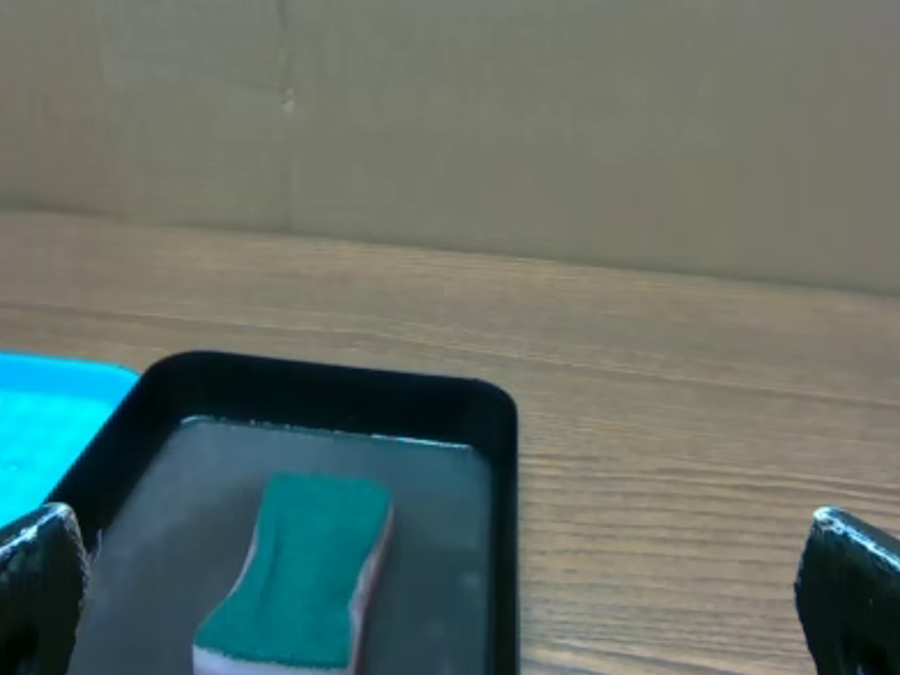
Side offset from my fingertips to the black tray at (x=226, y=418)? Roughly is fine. 5 inches left
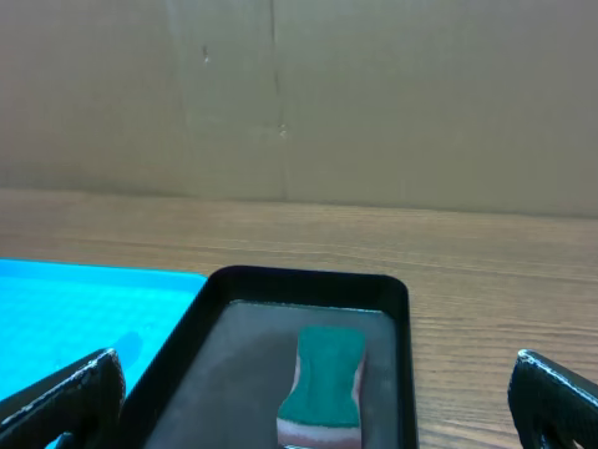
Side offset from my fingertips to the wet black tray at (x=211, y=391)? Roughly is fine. 3 inches left
